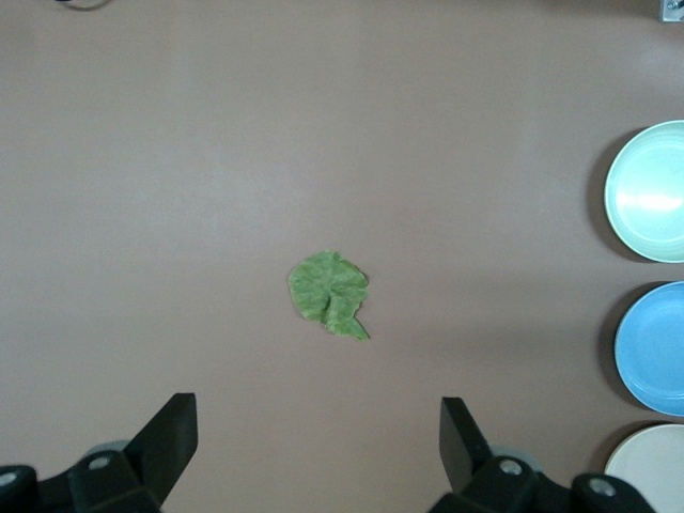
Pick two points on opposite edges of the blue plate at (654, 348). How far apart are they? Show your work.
True size ≈ 16.9 cm
Edges: (648, 292), (648, 406)
Size in pixels = 406 − 292 = 114 px
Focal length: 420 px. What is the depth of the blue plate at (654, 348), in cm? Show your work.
Distance = focal length × true size ÷ size in pixels = 420 × 16.9 ÷ 114 = 62.3 cm
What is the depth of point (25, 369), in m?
0.649
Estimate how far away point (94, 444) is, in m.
0.653
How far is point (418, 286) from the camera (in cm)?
62.1
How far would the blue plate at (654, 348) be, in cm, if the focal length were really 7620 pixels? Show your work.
Distance = focal length × true size ÷ size in pixels = 7620 × 16.9 ÷ 114 = 1129.6 cm
